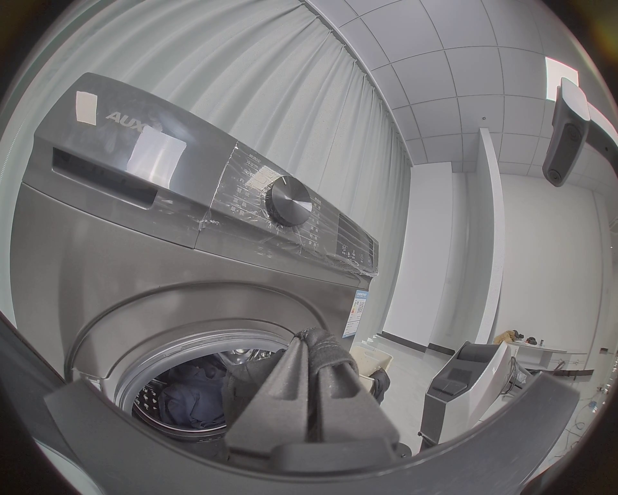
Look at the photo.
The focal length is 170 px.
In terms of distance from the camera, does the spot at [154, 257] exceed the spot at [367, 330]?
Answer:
No
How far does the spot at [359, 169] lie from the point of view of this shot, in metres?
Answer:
1.29 m
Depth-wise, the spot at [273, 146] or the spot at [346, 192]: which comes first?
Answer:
The spot at [273, 146]
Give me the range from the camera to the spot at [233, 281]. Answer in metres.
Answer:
0.16 m
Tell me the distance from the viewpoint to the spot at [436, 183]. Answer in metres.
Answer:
2.14 m
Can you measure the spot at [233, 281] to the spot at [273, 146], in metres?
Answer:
0.78 m
